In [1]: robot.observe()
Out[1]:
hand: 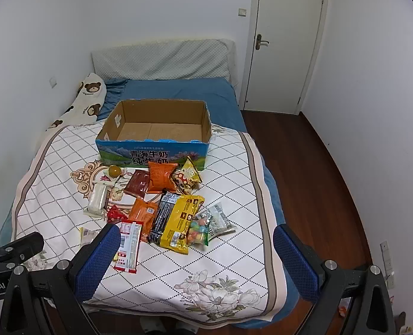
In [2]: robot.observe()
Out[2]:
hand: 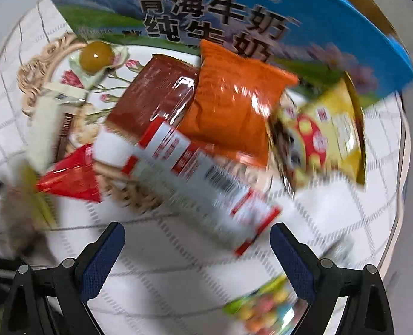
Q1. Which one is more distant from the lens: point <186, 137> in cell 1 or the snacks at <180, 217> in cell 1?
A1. point <186, 137> in cell 1

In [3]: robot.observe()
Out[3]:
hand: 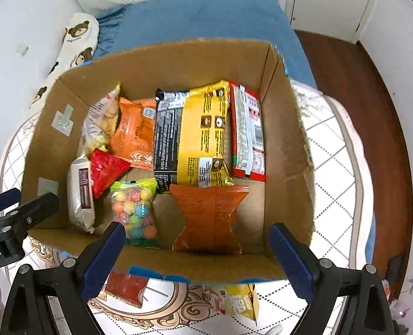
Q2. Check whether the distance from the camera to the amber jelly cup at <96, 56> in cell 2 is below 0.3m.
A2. yes

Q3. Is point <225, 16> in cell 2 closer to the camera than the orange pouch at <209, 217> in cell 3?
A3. yes

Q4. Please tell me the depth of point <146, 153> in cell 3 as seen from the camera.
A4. 0.25m

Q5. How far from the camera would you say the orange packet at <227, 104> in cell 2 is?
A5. 0.14m

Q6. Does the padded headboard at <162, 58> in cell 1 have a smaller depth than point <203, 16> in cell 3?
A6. no

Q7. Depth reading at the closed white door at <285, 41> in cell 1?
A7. 1.52m

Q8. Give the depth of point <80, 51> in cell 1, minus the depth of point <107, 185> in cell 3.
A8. 1.00m

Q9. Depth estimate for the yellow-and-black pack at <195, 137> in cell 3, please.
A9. 0.22m

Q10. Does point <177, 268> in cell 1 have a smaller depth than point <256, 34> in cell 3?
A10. yes

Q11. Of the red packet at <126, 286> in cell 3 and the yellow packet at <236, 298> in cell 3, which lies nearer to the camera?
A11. the yellow packet

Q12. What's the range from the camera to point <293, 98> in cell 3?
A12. 0.16m

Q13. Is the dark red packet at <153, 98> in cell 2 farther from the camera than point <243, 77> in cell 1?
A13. no

